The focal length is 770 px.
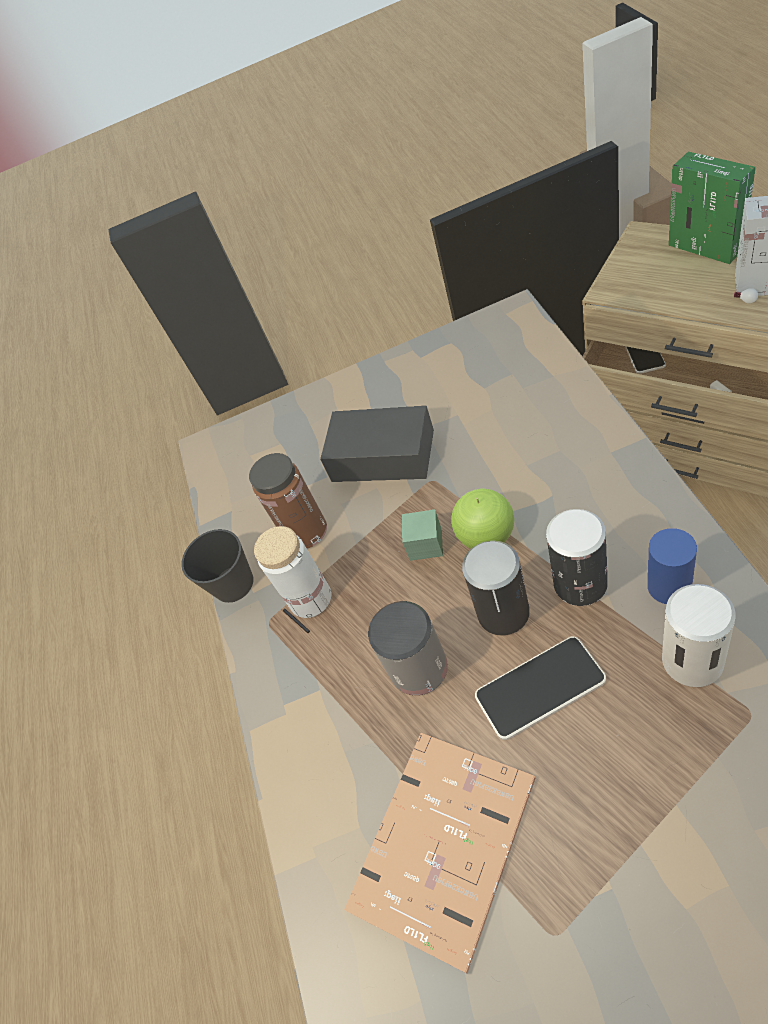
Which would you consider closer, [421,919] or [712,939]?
[712,939]

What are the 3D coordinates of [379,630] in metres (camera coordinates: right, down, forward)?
(-0.005, 0.135, 0.873)

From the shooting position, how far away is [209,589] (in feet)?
3.421

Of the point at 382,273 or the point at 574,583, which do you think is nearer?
the point at 574,583

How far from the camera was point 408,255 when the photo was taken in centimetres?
303.4

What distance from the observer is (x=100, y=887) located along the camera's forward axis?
1.852m

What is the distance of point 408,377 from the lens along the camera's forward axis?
1266mm

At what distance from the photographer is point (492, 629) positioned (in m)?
0.941

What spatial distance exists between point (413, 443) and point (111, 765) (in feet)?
4.716

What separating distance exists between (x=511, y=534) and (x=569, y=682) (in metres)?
0.228

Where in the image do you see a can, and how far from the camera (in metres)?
(496,587), 0.858 metres

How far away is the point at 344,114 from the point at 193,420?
2.054 meters

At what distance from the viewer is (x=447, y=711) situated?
91.3 centimetres

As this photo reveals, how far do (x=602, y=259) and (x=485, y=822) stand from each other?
182.6 centimetres

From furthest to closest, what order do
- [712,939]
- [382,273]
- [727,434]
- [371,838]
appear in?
[382,273] → [727,434] → [371,838] → [712,939]

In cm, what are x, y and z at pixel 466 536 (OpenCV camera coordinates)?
(10.7, 3.2, 98.9)

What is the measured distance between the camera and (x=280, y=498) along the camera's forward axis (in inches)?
39.71

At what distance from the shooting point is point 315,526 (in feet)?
3.548
